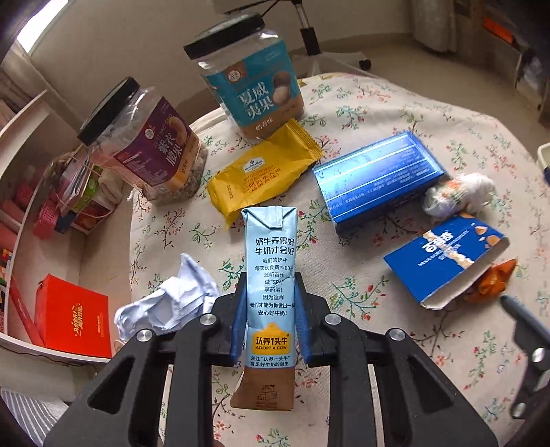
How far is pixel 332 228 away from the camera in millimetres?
182

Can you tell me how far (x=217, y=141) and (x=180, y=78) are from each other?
87.5 cm

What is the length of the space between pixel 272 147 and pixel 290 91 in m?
0.077

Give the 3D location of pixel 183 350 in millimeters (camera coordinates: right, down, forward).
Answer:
(-30, 41, 59)

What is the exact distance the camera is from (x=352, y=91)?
0.822ft

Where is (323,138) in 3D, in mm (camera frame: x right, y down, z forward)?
(61, -105, 227)

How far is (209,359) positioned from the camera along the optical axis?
0.209ft

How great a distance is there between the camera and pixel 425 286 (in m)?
0.100

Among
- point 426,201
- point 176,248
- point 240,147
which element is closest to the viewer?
point 426,201

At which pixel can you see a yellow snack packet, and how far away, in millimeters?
(265, 172), 214 millimeters

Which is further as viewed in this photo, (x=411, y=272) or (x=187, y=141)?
(x=187, y=141)

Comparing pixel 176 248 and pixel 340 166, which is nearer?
pixel 340 166

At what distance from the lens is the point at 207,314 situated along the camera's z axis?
79mm

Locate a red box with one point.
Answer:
[72, 316]

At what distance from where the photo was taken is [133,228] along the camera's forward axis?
285mm

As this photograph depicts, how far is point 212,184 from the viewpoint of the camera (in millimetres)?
235

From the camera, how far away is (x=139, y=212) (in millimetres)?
293

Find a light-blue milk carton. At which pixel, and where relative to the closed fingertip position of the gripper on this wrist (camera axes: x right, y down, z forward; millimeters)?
[271,268], offset (0, -14, -22)

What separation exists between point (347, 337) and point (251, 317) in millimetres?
52

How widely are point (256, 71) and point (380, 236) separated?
0.200m
